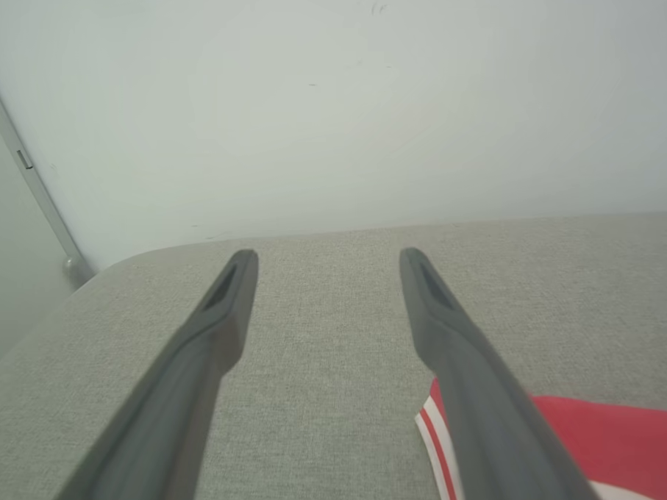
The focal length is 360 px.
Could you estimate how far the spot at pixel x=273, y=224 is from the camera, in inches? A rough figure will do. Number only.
28
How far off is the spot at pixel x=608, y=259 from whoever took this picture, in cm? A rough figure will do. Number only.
33
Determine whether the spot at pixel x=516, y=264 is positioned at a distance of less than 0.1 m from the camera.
No.
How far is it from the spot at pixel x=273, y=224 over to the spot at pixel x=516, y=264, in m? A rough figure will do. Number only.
0.47
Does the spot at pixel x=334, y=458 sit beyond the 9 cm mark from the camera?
Yes.
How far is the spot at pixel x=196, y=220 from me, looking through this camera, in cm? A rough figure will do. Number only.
73
